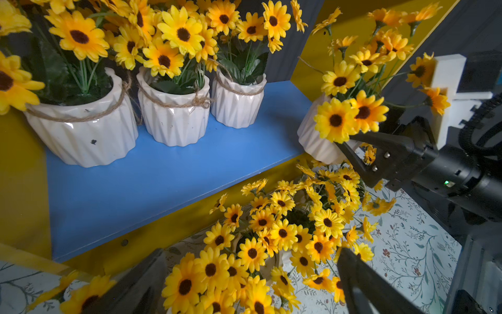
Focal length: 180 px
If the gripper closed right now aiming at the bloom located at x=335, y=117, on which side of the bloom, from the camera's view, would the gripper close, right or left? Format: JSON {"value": "left"}
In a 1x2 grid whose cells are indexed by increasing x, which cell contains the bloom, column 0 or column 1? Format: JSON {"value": "column 1"}
